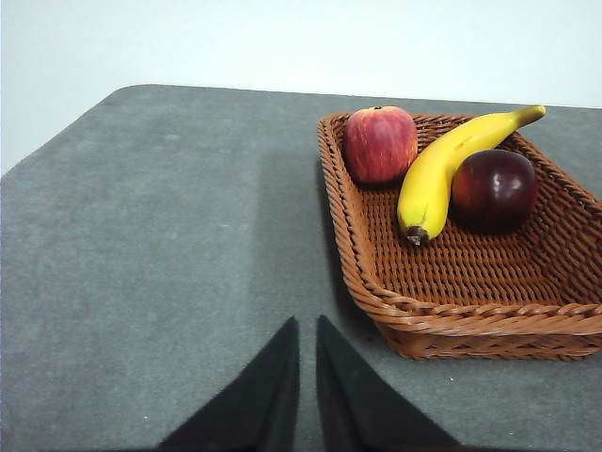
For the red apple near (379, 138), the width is 6.6 cm.
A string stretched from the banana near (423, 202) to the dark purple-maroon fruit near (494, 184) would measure 5.4 cm.
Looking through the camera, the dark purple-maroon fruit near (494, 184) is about 32.0 cm away.
